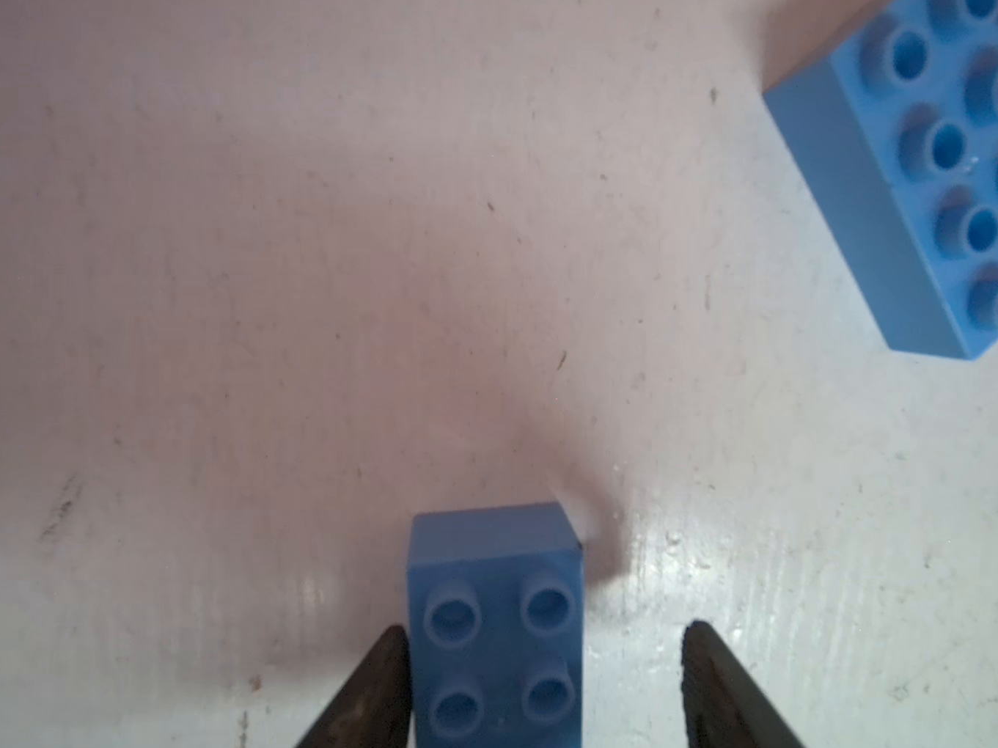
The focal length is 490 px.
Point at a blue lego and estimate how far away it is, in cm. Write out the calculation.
Pixel: (493, 562)
Edge pixels: (411, 665), (581, 665)
Apparent span = 581 - 411 = 170 px
True span ≈ 3.0 cm
Distance from the camera = focal length * true span / apparent span = 490 * 3.0 / 170 = 8.6 cm
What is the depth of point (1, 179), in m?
0.08
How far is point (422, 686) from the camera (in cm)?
8.4
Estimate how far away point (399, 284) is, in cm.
9.4
